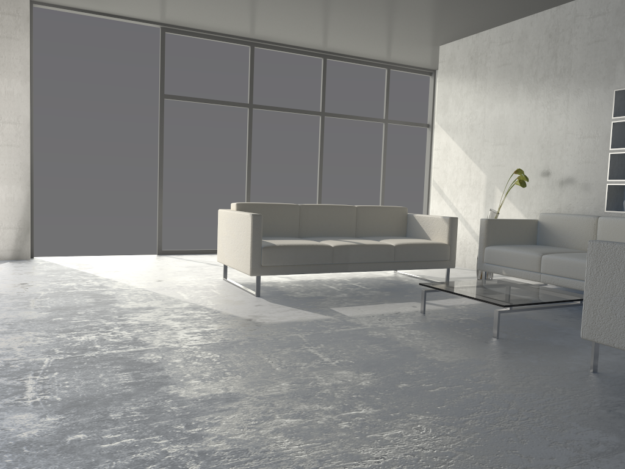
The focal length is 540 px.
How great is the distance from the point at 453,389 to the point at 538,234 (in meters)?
3.03

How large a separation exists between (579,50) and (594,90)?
40 cm

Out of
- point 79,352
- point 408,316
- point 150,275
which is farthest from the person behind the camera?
point 150,275

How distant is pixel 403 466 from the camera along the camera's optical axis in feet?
4.99

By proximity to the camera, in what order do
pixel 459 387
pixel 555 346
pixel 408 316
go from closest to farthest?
pixel 459 387 → pixel 555 346 → pixel 408 316

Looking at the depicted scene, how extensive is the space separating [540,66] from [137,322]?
421cm

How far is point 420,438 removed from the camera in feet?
5.57

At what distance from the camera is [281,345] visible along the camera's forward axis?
2.66 m

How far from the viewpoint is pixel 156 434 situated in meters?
1.66

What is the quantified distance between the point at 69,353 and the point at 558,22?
4.75 metres

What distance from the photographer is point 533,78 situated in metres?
5.09

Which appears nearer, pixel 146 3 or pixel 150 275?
pixel 150 275

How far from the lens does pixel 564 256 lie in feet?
12.6

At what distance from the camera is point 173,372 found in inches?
87.6

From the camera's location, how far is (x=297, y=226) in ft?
15.1

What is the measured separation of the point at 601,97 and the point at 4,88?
5321 millimetres

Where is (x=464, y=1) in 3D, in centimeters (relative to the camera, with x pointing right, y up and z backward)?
(135, 207, -482)

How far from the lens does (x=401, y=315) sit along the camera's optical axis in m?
3.44

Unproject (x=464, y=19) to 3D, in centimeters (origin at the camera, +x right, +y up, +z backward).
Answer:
(149, 210, -531)

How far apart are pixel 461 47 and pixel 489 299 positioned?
12.5 feet

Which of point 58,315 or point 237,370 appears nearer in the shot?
point 237,370

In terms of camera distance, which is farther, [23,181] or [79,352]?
[23,181]

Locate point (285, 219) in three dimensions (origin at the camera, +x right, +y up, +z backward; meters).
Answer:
(-0.23, 0.13, -4.55)
